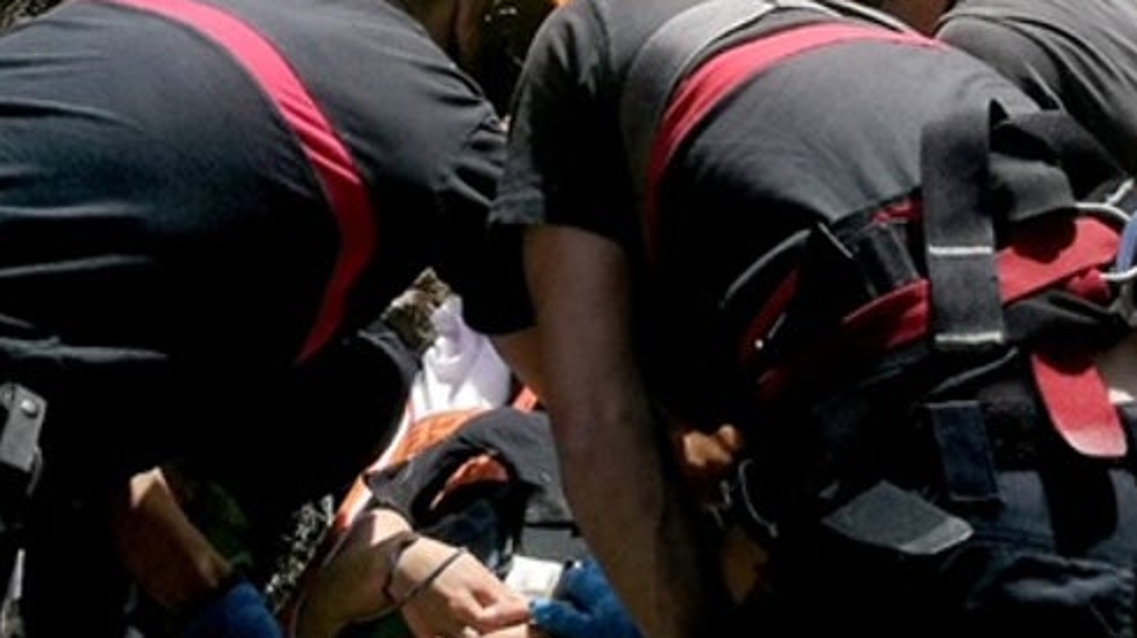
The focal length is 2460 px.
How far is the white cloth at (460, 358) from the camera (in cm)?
425.0
